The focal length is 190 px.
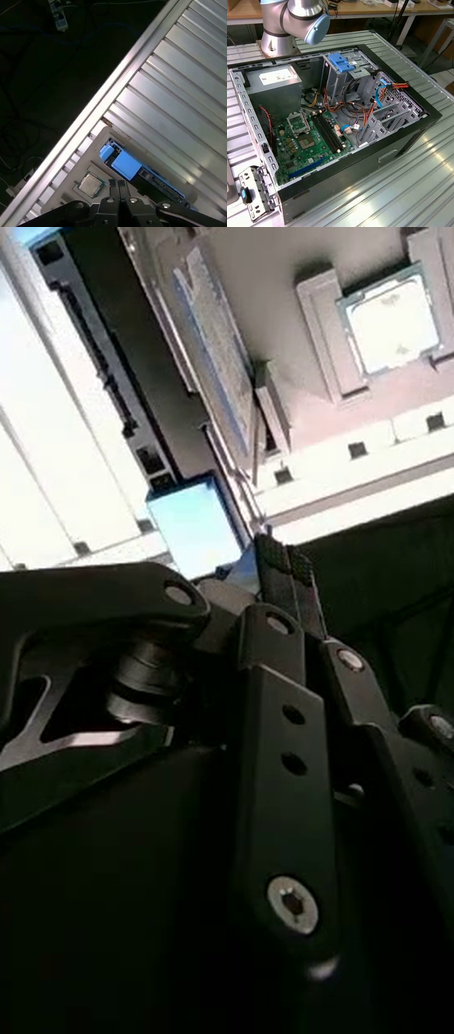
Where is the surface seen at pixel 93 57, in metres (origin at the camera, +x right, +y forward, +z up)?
(-0.129, 1.193, 0.354)

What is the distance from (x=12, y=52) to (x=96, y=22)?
1.879ft

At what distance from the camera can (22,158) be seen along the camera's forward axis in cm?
114.2

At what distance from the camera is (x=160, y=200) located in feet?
0.652

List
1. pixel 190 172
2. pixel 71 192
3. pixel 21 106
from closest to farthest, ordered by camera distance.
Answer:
pixel 71 192
pixel 190 172
pixel 21 106

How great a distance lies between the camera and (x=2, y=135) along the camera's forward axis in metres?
1.148

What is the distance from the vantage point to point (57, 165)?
34.9 cm

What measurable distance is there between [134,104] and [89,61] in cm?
90.7

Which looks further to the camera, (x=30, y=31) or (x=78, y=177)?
(x=30, y=31)

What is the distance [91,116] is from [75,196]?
0.151m

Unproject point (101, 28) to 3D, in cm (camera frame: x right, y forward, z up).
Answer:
(-7.6, 120.7, 54.5)

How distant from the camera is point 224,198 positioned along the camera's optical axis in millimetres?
356

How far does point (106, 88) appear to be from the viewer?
36.0cm

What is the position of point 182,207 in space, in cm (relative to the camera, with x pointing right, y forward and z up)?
(3.9, 10.6, -5.3)

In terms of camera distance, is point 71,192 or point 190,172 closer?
point 71,192

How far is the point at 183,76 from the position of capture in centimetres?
36.9

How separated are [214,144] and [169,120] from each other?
3.88 inches

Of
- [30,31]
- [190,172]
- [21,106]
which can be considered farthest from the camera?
[21,106]

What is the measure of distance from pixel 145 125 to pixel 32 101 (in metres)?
0.987

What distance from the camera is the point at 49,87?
1169mm

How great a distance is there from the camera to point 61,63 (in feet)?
3.876

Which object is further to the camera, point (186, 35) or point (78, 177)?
point (186, 35)

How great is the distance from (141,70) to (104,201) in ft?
0.980
